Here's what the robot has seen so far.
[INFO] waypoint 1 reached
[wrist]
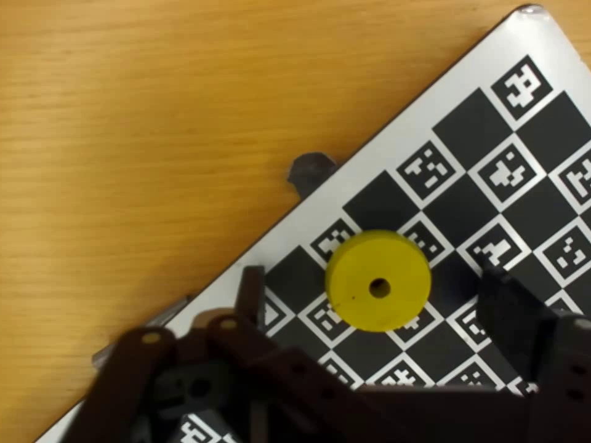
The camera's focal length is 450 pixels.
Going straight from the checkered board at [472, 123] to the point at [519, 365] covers 7.8 cm.
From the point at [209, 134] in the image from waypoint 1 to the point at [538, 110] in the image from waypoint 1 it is 11.7 cm.
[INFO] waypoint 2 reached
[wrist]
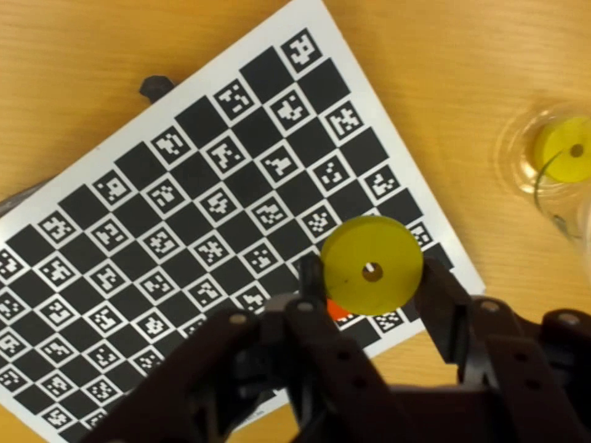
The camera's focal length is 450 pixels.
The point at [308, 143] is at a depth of 23.4 cm.
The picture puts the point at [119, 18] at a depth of 23.0 cm.
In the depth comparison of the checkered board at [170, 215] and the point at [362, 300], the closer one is the point at [362, 300].
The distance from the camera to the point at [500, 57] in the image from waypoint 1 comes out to 14.7 cm.
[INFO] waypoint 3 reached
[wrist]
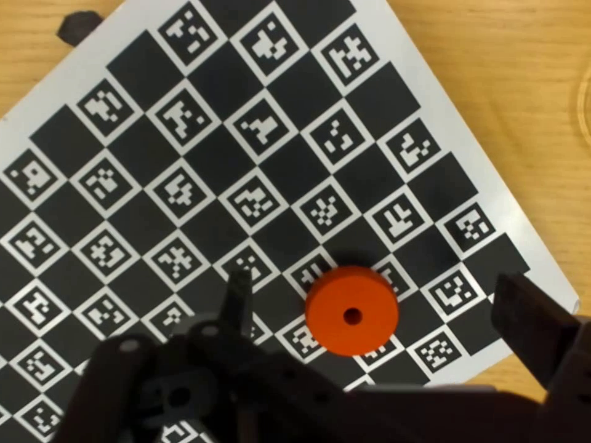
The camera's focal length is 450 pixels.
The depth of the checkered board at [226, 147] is 16.7 cm.
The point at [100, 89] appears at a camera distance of 16.1 cm.
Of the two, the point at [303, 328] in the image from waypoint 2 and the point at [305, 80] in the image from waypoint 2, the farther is the point at [305, 80] in the image from waypoint 2.
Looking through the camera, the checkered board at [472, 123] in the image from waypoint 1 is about 15.3 cm away.
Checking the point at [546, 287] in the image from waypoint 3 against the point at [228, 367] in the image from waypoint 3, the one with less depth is the point at [228, 367] in the image from waypoint 3.
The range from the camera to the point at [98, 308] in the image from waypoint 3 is 18.7 cm.
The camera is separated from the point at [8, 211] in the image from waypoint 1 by 18.4 cm.
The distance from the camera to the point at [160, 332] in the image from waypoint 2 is 27.6 cm.
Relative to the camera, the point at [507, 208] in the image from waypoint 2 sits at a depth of 26.5 cm.
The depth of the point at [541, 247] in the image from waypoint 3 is 18.0 cm.
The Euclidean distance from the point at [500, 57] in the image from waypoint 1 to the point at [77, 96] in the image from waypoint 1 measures 15.3 cm.
